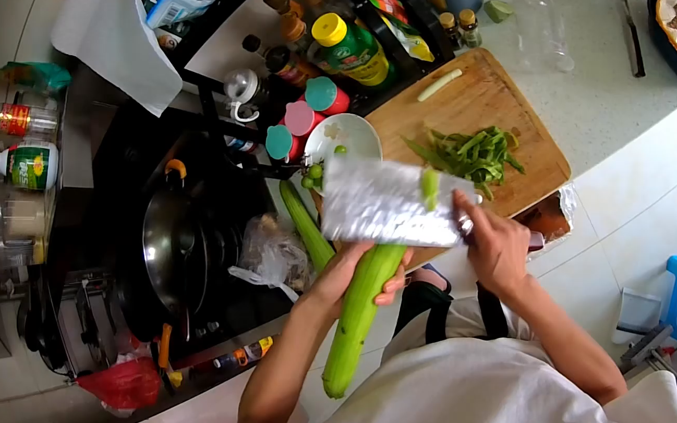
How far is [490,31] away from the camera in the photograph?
21.29 inches

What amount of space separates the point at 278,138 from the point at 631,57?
0.797 meters

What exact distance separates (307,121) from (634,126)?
2.279 ft

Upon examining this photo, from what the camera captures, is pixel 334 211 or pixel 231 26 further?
pixel 231 26

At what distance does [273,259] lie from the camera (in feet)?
2.242

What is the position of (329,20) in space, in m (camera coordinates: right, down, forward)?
(-0.026, -0.303, 0.449)

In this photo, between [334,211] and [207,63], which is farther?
[207,63]

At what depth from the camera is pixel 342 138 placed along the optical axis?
2.204ft

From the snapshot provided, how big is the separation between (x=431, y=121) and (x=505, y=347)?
1.406ft

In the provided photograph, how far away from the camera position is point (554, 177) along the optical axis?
0.478 metres

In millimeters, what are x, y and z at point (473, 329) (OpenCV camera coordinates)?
(186, 171, 405)

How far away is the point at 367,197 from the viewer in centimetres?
34.3

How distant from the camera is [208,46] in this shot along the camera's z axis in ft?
1.987

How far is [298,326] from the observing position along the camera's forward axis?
1.243 ft

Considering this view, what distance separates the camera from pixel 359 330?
34.6 centimetres

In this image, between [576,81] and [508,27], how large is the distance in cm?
18.1

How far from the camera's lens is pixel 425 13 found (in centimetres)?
45.7

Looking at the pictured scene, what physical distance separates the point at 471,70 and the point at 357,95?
26.4cm

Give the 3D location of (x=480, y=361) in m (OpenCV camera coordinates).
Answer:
(0.169, 0.192, 0.341)

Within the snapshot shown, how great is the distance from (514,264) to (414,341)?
0.198 m
